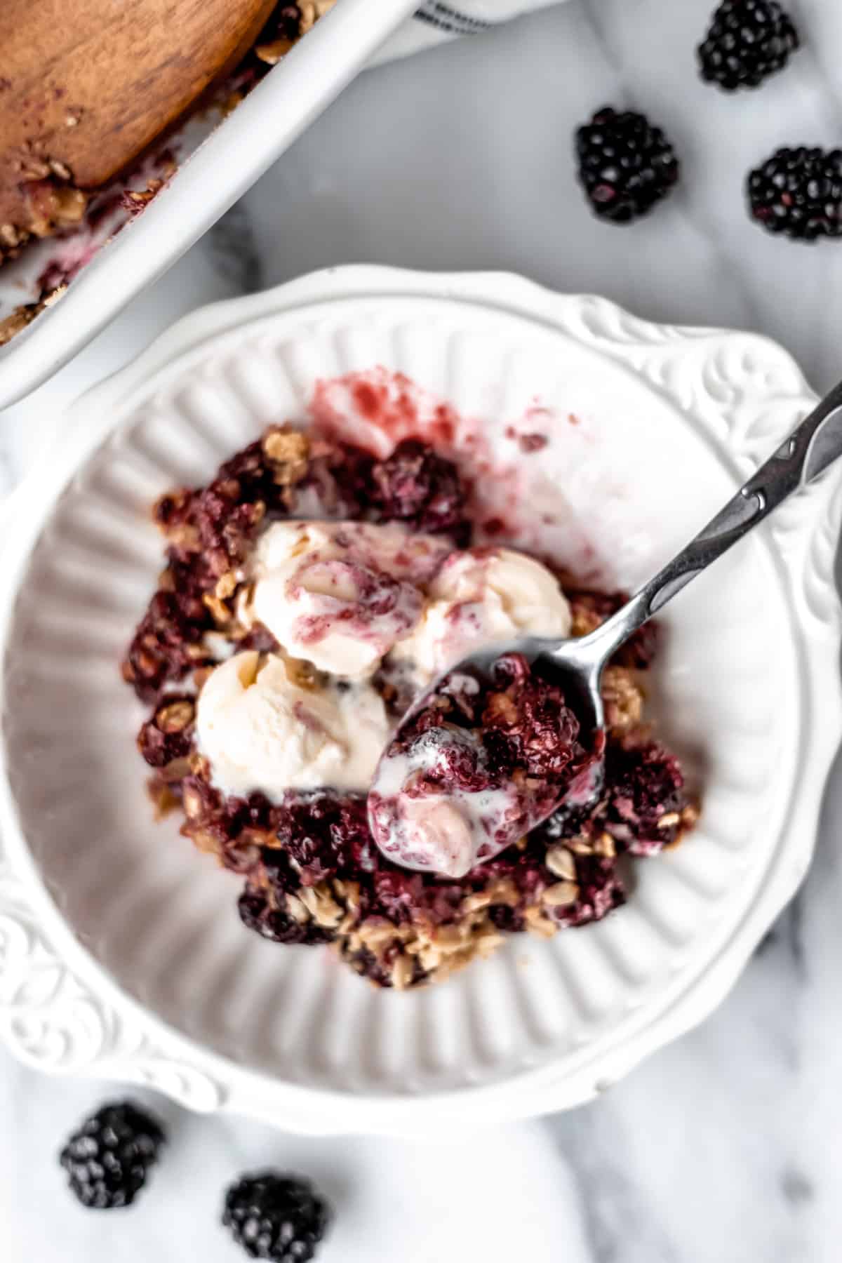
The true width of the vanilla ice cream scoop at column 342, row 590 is 4 cm.
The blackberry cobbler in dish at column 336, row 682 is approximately 12 cm in width.
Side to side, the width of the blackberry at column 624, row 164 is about 2 cm.
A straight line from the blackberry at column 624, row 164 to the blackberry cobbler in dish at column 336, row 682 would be 12 cm long.
